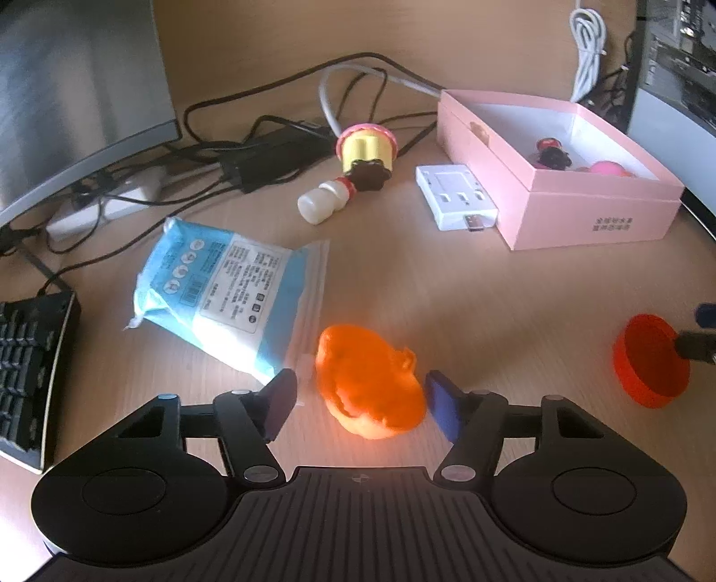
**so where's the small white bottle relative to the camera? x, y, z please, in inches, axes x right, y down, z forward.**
-1.3, -2.9, 9.8

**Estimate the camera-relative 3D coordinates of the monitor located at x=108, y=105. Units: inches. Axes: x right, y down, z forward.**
-7.9, -6.0, 6.8

